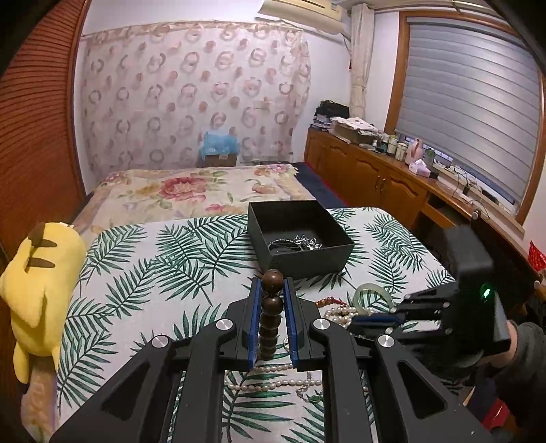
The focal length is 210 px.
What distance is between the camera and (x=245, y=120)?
1.876m

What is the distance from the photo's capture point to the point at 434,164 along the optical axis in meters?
1.261

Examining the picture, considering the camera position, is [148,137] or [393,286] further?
[148,137]

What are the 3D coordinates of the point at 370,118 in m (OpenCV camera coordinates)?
(1.017, -1.182, 1.777)

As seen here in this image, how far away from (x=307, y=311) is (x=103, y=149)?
229.2 cm

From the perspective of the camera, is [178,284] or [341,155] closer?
[178,284]

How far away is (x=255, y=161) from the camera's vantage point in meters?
2.139

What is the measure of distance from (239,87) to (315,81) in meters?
0.834

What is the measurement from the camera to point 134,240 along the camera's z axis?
0.308 meters

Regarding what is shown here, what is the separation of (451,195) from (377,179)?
1.949ft

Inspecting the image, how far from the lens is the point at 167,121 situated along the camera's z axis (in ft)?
5.180

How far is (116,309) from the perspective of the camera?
8.00 inches

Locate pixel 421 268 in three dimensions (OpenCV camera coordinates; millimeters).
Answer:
(303, 73, 344)

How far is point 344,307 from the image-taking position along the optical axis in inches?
10.27

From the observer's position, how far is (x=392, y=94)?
1.420 metres

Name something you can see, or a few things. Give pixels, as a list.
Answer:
- green light (484,292)

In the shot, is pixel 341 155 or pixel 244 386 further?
pixel 341 155

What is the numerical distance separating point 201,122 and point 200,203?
4.059 ft
